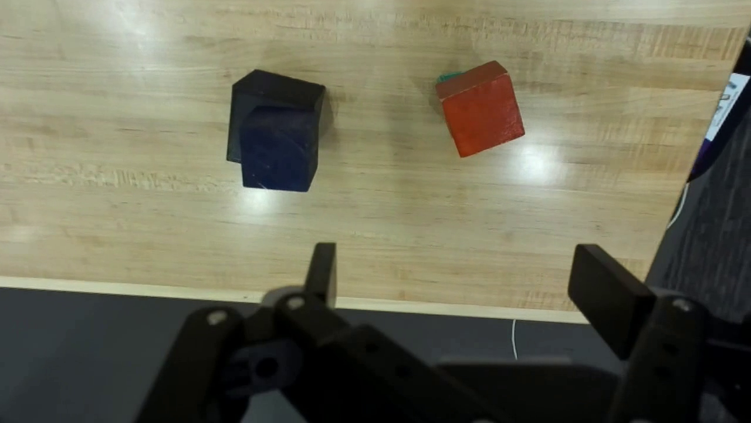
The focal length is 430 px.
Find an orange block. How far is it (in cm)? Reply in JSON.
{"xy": [484, 115], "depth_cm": 31.1}
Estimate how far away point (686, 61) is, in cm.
38.1
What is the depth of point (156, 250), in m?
0.491
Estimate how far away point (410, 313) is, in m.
0.541
